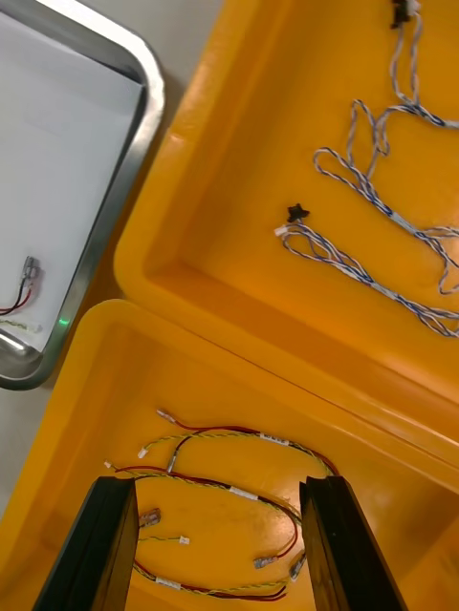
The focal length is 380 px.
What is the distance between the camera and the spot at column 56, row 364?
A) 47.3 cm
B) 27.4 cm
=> B
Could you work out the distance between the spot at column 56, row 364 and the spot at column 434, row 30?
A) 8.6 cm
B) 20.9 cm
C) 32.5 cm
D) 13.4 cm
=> C
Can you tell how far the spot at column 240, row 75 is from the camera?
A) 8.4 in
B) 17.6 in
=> A
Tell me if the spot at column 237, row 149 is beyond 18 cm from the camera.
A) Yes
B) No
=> A
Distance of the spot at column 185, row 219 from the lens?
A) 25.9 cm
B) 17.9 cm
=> A
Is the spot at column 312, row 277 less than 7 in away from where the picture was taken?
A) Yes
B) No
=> B
